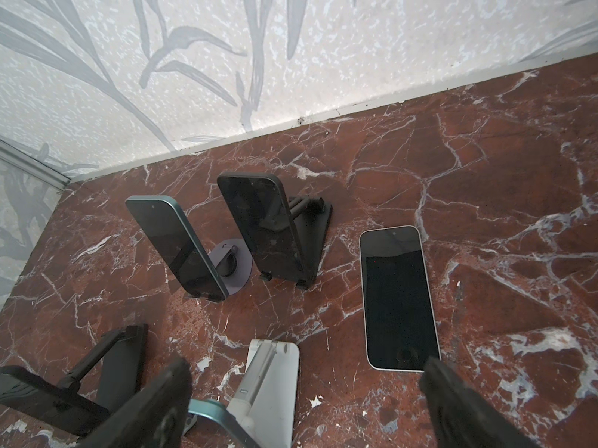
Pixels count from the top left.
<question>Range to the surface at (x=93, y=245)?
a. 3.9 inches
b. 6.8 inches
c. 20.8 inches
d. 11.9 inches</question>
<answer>c.</answer>
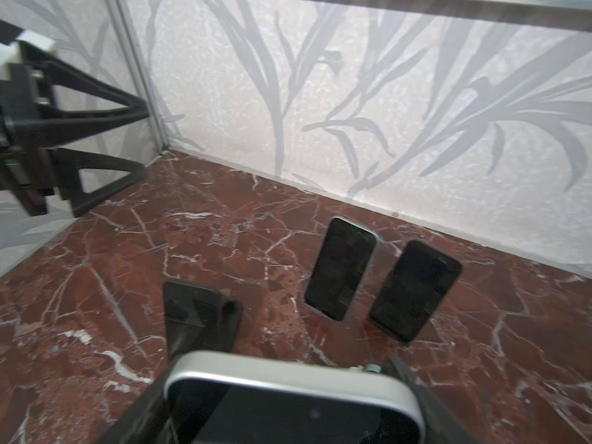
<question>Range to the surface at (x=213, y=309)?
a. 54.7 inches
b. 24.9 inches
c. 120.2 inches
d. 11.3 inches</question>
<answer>d.</answer>
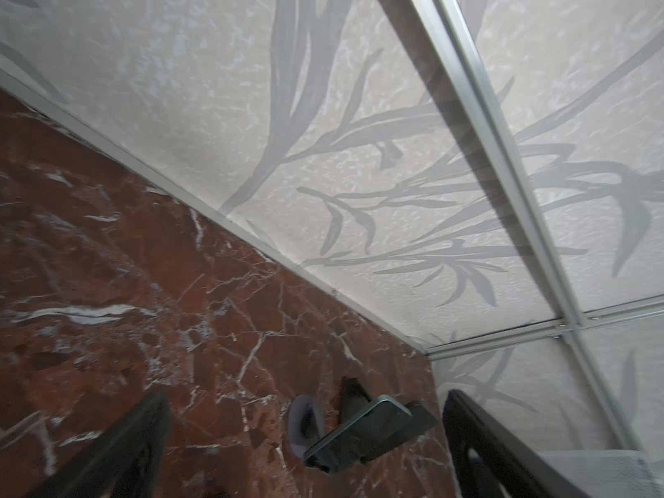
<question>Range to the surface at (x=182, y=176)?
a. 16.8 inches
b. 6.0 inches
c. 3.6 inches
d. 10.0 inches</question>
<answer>a.</answer>
